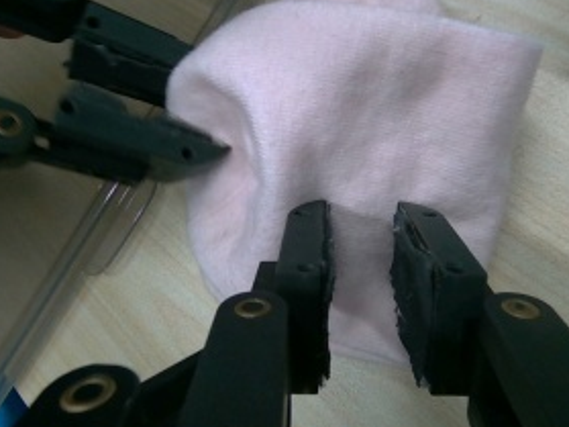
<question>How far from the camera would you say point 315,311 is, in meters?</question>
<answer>0.068 meters</answer>
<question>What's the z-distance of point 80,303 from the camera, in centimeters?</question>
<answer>16.3 centimeters</answer>
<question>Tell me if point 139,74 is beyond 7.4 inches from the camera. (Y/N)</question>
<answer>N</answer>
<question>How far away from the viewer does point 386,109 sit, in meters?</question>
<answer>0.084 meters</answer>
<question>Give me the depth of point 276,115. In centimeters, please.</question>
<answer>8.2 centimeters</answer>
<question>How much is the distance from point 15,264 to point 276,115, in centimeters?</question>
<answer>14.6 centimeters</answer>
